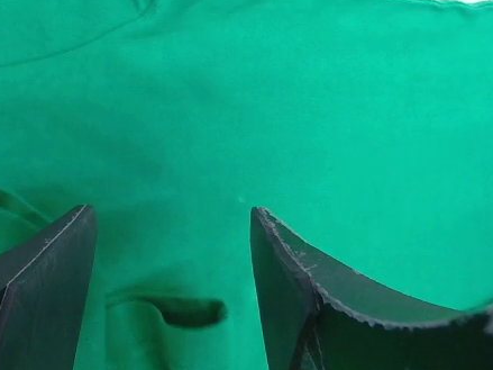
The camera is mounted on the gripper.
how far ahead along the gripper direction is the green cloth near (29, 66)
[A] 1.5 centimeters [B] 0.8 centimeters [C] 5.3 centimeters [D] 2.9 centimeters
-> C
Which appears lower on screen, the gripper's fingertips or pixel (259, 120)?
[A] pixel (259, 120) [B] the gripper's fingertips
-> B
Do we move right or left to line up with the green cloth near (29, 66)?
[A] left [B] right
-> A
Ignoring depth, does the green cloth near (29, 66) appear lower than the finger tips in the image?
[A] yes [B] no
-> B
